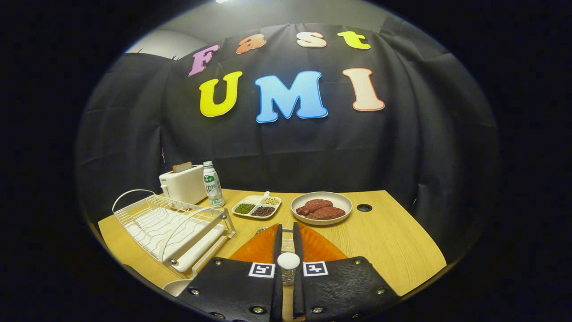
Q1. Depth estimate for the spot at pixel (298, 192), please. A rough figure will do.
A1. Roughly 65 centimeters

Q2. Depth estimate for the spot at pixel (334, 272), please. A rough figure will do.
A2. Roughly 5 centimeters

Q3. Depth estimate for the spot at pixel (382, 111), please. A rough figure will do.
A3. Roughly 51 centimeters

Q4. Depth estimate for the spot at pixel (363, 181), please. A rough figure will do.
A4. Roughly 59 centimeters

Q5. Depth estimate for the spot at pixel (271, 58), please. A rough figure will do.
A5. Roughly 53 centimeters

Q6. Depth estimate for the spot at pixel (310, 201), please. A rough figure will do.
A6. Roughly 47 centimeters

